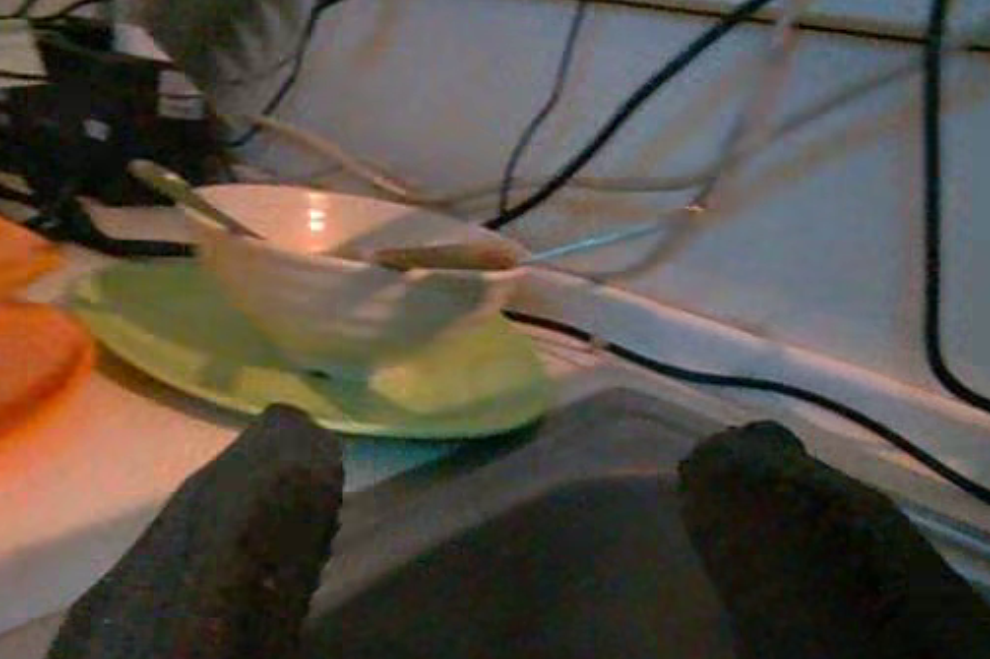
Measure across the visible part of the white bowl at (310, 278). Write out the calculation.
Real size ~ 11.7 cm
Edges: (201, 255), (486, 316)
Size in pixels = sqrt((486 - 201)**2 + (316 - 255)**2) = 291 px
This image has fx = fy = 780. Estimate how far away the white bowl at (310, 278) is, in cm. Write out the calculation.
Distance = focal length * real size / size in pixels = 780 * 11.7 / 291 = 31.4 cm
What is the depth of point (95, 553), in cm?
21.3
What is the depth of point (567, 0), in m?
0.442
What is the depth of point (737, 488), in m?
0.092
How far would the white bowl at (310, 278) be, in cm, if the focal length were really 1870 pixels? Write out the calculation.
Distance = focal length * real size / size in pixels = 1870 * 11.7 / 291 = 75.2 cm
